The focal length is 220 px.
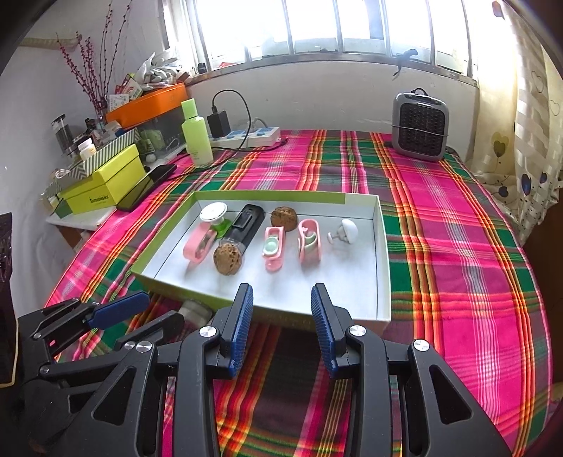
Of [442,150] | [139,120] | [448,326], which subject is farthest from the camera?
[139,120]

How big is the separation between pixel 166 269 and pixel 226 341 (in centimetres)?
19.4

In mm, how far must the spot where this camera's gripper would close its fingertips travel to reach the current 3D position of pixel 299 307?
59

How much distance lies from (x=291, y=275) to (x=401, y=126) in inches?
14.03

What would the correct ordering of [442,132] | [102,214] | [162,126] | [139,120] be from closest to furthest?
[442,132]
[102,214]
[139,120]
[162,126]

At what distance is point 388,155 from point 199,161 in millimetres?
397

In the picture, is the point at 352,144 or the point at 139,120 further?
the point at 139,120

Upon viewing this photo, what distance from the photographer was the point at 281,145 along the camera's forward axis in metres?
0.461

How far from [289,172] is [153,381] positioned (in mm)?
347

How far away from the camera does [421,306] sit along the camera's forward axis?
157 mm

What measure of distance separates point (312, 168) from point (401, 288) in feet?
0.796

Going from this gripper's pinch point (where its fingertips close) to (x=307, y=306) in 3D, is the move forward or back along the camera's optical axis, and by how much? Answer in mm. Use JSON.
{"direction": "forward", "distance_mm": 51}

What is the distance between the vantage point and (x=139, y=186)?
41.1cm

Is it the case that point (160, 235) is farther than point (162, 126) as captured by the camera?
No

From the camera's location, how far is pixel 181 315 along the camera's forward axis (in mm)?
133

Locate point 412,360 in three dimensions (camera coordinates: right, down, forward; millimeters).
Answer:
(48, 45, 58)

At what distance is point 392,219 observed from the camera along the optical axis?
0.795 feet

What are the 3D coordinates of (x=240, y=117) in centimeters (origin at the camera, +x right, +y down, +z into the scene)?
(-12.8, -38.7, 62.2)

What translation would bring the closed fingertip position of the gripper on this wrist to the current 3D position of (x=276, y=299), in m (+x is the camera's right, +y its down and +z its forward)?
(-0.004, 0.020, 0.059)

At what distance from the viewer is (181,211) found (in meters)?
0.263

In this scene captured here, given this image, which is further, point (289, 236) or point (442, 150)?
point (442, 150)

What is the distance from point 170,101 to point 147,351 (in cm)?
68.3

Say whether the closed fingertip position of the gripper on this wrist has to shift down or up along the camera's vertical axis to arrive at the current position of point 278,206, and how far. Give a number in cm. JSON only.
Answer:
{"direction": "up", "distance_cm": 7.3}

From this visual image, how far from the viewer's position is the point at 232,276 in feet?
0.702

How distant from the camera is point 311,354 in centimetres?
14.9

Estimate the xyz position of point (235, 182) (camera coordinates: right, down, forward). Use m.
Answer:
(-0.074, -0.092, 0.356)

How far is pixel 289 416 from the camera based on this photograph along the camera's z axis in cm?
11.5
